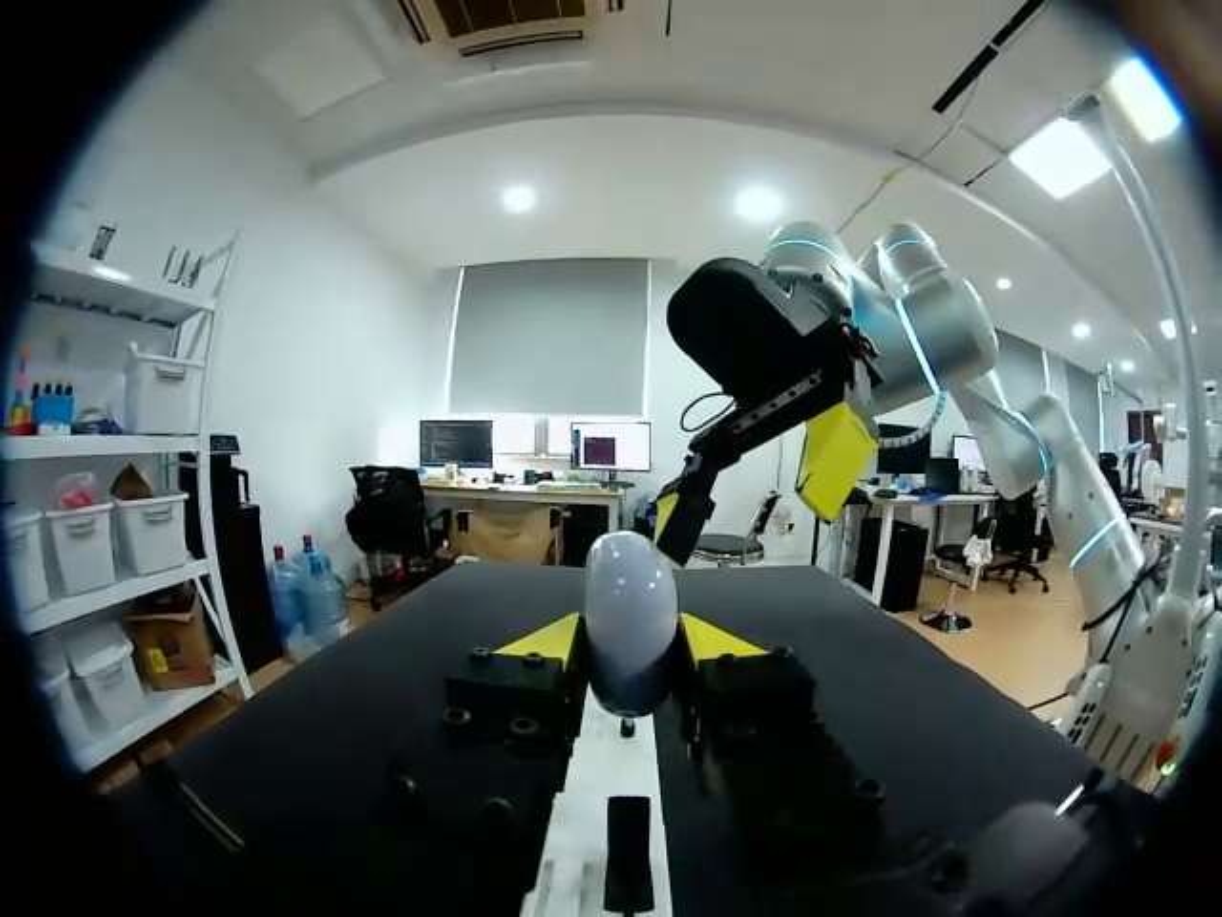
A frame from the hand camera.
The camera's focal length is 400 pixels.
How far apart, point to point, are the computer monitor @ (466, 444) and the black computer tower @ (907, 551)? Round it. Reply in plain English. I'd say 297 cm.
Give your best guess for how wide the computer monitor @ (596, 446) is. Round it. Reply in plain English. About 33 cm.
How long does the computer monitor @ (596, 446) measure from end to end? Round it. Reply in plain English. Maybe 54 cm.
